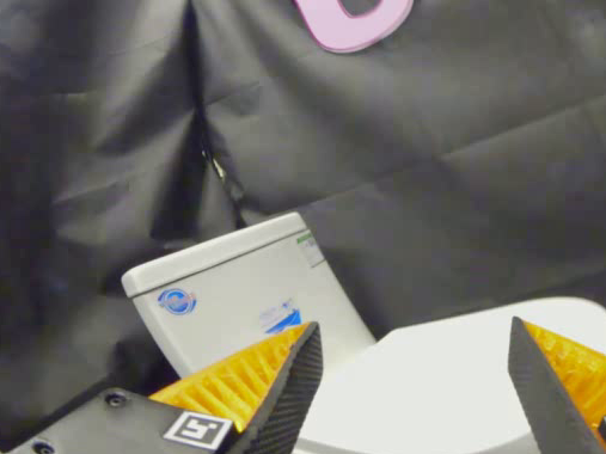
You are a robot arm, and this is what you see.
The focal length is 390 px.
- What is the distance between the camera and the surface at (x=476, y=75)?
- 63.3cm
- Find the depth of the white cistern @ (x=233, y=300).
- 56.7cm
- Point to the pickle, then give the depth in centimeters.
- I can't find the pickle in this picture.
